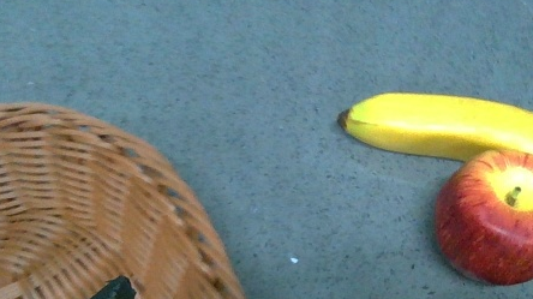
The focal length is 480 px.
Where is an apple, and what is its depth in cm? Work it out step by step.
Position in the image: (505, 209)
Opposite edges: (506, 150), (506, 283)
Span in the image = 283 - 150 = 133 px
Physical span ≈ 6.9 cm
Depth = focal length · physical span / span in the image = 480 · 6.9 / 133 = 24.9 cm
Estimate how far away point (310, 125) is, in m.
0.329
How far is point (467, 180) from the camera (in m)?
0.241
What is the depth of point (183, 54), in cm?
36.2
